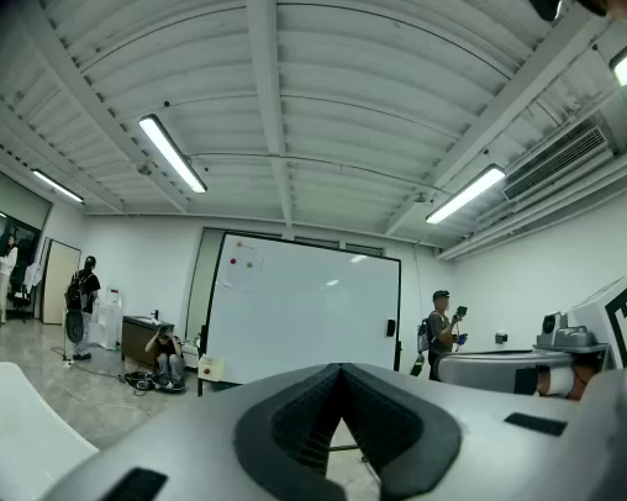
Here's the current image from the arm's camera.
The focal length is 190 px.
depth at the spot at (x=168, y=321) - 9 ft
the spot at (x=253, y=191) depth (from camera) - 9 ft
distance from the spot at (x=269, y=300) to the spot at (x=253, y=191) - 7 ft
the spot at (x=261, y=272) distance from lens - 4 ft
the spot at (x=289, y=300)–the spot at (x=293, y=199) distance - 7 ft
